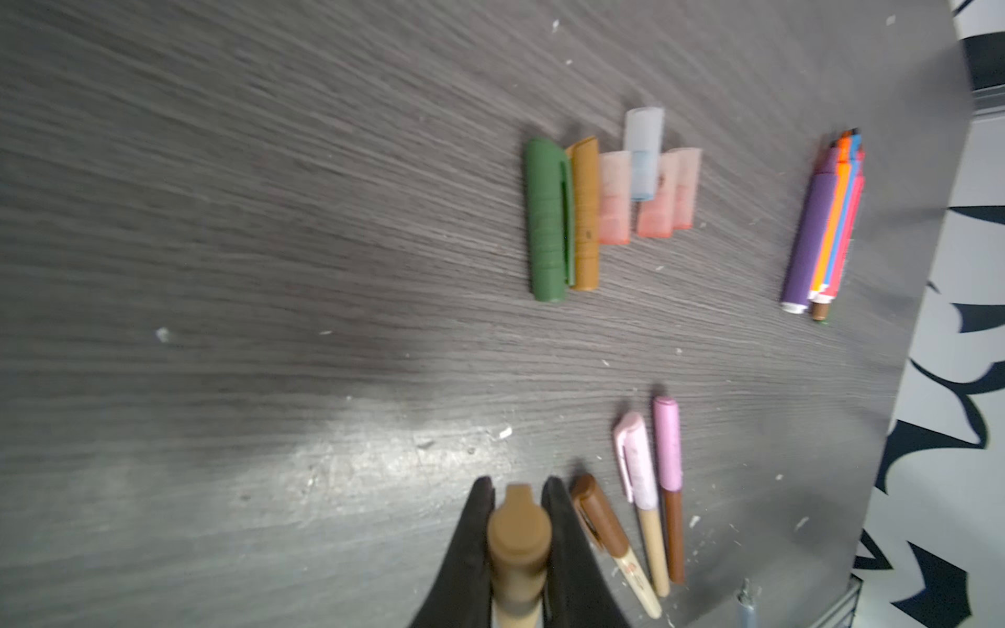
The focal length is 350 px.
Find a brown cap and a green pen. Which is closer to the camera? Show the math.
Brown cap: pixel (518, 530), depth ≈ 6.4 cm
Green pen: pixel (549, 168), depth ≈ 13.1 cm
Comparison: 6.4 < 13.1
Closer to the camera: brown cap
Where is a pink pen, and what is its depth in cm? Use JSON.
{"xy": [629, 433], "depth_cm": 18.3}
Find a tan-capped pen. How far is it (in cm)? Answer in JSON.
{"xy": [598, 519], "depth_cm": 17.7}
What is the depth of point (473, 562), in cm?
6.3
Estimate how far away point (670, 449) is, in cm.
20.3
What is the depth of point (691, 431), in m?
0.234
